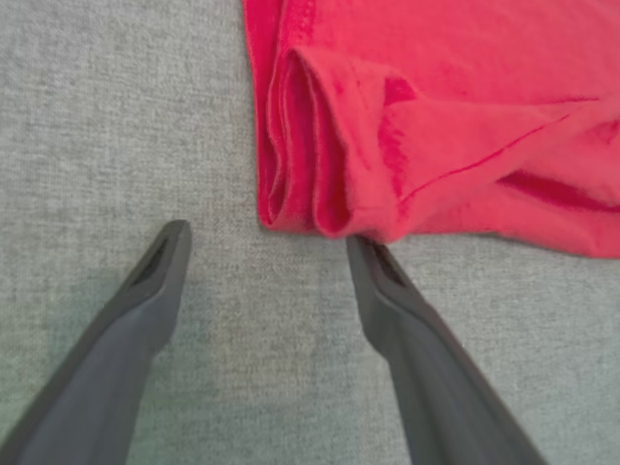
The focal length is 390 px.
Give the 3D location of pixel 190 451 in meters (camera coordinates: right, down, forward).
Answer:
(-0.029, 0.054, 0.095)

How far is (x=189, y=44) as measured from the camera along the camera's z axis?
0.102m

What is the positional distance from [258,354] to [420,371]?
0.153ft

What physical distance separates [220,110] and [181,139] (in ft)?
0.047

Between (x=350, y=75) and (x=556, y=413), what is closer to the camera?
(x=350, y=75)

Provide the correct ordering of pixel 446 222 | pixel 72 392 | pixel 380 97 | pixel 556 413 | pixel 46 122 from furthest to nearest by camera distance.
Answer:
pixel 556 413, pixel 446 222, pixel 380 97, pixel 46 122, pixel 72 392

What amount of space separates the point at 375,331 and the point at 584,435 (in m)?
0.132

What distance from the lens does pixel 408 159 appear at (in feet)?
0.351

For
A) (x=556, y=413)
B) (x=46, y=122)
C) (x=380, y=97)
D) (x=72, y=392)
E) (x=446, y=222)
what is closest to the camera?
(x=72, y=392)

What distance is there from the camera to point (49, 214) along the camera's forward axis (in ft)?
0.272

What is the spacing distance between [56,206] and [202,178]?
0.117ft

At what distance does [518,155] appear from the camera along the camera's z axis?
12.5 centimetres

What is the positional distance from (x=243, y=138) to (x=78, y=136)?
0.042m

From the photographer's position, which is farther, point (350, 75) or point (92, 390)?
point (350, 75)

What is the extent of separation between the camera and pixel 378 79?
10.6 centimetres

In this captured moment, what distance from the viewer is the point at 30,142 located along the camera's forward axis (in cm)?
8.2

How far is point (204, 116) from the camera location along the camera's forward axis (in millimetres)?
102

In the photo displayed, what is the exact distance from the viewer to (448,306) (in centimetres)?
13.4

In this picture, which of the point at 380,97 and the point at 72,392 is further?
the point at 380,97

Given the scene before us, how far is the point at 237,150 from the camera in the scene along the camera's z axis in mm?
105

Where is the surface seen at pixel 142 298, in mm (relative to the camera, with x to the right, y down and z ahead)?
(-33, 13, 75)

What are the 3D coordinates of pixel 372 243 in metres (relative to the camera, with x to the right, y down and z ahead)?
(0.015, 0.003, 0.098)

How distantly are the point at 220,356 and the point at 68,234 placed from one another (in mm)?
48
